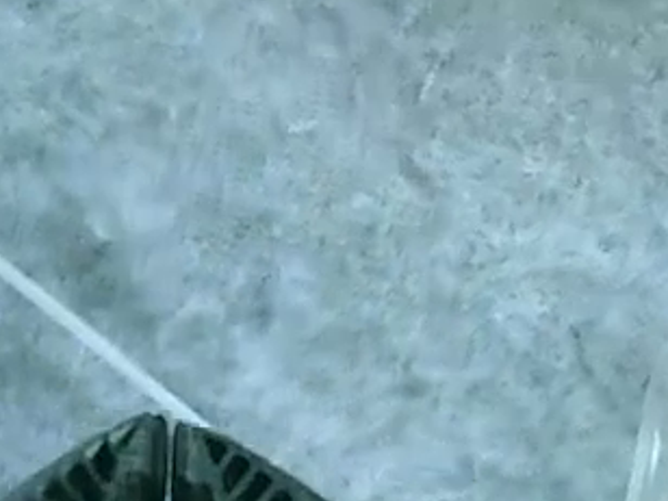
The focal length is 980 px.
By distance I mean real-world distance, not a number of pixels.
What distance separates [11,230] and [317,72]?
3.36 inches

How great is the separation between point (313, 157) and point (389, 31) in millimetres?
45

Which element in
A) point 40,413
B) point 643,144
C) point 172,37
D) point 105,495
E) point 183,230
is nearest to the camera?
point 105,495

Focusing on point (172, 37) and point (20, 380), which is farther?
point (172, 37)

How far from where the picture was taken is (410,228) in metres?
0.232

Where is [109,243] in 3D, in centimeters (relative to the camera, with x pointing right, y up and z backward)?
(-4.9, 0.1, -21.0)

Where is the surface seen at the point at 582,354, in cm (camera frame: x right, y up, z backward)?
(5.7, -2.4, -23.1)

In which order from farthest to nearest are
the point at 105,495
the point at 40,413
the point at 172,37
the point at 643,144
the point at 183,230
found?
the point at 643,144 → the point at 172,37 → the point at 183,230 → the point at 40,413 → the point at 105,495

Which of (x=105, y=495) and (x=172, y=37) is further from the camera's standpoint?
(x=172, y=37)

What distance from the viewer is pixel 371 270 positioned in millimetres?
225

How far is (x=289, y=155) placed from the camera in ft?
0.759

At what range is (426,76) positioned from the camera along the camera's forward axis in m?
0.252

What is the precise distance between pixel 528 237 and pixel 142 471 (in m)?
0.145

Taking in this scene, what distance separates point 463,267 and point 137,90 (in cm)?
8.7

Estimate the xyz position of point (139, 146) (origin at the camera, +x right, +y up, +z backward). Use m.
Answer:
(-0.045, 0.024, -0.222)

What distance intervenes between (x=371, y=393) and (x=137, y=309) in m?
0.054

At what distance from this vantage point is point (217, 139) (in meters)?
0.228

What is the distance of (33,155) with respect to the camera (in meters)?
0.214

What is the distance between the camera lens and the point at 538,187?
0.247 meters

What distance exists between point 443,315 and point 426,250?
0.016 m

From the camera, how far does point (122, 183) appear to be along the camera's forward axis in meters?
0.217

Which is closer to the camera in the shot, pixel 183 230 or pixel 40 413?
pixel 40 413

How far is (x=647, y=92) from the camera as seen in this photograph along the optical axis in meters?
0.269
